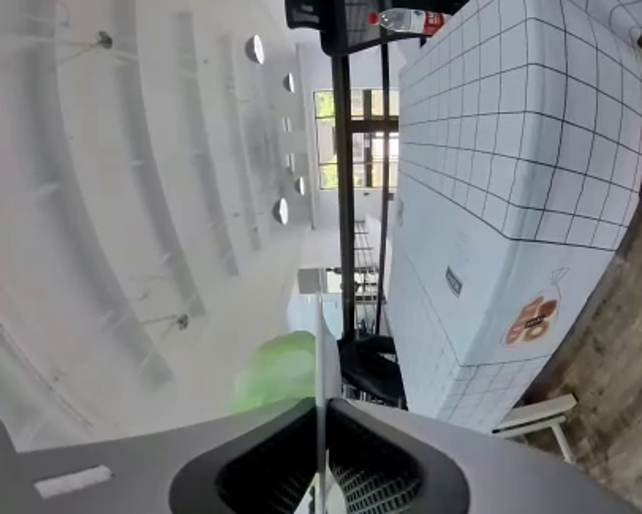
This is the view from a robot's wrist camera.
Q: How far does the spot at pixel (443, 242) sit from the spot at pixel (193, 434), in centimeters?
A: 62.7 centimetres
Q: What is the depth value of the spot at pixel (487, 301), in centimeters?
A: 37.1 centimetres
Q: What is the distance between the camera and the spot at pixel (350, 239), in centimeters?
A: 130.8 centimetres
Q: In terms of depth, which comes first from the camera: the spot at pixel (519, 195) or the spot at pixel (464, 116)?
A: the spot at pixel (519, 195)
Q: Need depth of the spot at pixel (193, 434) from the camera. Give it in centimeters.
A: 6.2 centimetres
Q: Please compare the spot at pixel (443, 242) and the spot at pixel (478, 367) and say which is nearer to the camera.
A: the spot at pixel (478, 367)
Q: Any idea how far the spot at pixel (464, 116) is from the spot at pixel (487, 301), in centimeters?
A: 37.1 centimetres
